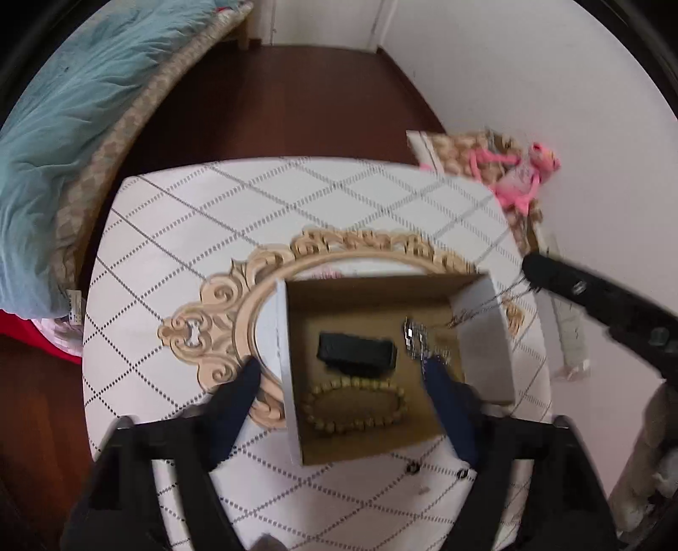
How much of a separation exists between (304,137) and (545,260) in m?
1.046

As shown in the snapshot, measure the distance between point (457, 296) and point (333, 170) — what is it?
0.675 ft

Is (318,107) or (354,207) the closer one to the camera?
(354,207)

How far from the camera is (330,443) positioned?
0.173m

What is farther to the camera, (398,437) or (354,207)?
(354,207)

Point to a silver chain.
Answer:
(418,335)

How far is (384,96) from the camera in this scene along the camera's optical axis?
3.891 feet

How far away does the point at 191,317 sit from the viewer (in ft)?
0.689

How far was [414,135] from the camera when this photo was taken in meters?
0.711

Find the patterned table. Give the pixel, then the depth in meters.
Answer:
(178,254), 0.227 meters

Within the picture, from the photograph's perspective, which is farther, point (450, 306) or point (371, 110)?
point (371, 110)

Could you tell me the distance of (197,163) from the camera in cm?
78.7

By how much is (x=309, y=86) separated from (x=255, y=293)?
140.5 centimetres

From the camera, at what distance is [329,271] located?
0.251 m

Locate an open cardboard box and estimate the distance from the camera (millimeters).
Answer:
[483, 339], 211 millimeters

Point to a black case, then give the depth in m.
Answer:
(358, 351), 0.176 m

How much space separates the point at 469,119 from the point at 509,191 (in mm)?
494

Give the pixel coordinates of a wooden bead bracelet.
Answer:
(356, 404)

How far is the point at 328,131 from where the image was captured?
0.964 metres

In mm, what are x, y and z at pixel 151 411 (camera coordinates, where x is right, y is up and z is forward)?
(-173, -113, 170)

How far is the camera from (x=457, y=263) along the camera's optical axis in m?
0.286

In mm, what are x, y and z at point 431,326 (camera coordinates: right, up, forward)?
(90, -38, 248)
